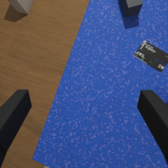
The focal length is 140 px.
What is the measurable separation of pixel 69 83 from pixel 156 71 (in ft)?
0.791

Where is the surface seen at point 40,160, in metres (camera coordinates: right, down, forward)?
(-0.123, 0.213, 0.373)

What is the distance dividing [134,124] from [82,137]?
14.1 centimetres

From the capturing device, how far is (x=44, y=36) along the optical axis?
137.2cm

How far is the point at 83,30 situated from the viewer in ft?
1.368

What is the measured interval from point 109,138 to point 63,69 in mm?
1012

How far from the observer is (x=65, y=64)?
1.301 metres

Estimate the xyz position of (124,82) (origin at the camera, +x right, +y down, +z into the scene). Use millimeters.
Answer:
(112, -5, 379)

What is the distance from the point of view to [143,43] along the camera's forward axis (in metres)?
0.388

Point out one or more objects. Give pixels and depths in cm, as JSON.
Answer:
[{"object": "card", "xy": [152, 56], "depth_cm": 38.0}]

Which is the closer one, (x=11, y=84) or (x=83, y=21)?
(x=83, y=21)

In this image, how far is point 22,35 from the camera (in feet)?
4.611

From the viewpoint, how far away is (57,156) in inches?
14.55

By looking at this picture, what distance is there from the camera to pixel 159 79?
0.369 meters

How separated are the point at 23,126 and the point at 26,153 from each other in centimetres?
24.0

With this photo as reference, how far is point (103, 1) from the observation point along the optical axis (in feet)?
1.389
